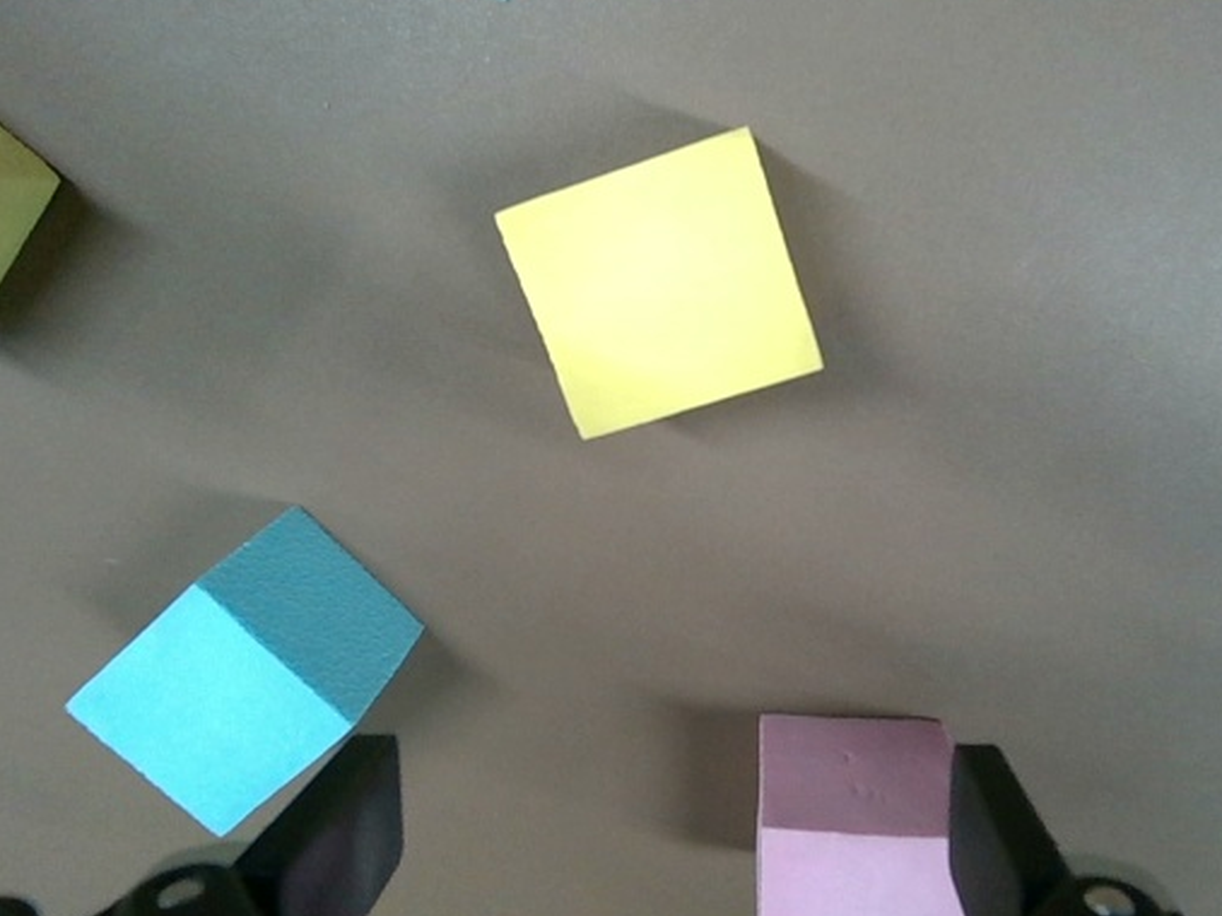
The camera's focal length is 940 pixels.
[request] Fingers open to 2.6 cm. Is the yellow block at (656, 283) narrow enough for them?
[reply] Nope.
[request] is the yellow block at (656, 283) left or right of the pink block at (861, 849) in this picture?
[reply] Left.
[request] left or right: which way should the light blue block at (235, 671) move to be centred horizontally in the shot?
[reply] Right.
[request] Tell me whether the yellow block at (656, 283) needs to go down or up in the image to reach the pink block at (861, 849).
[reply] Down.
